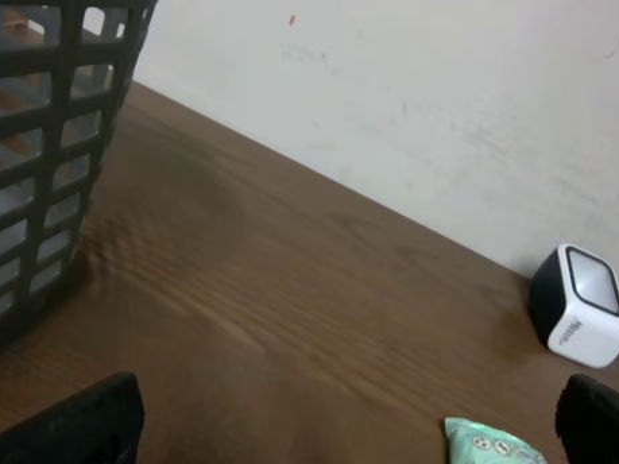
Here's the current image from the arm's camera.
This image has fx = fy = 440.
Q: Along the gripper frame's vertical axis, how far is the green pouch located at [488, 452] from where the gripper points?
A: You'd move 7.2 in down.
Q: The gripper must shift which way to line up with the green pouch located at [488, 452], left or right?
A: For the green pouch located at [488, 452], it's right.
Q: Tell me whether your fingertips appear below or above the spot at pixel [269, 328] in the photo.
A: The fingertips appear below the spot at pixel [269, 328] in the photo.
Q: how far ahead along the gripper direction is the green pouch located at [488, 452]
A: 5.1 in ahead.
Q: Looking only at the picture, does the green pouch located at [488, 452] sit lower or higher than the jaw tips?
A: The green pouch located at [488, 452] is lower in the picture.
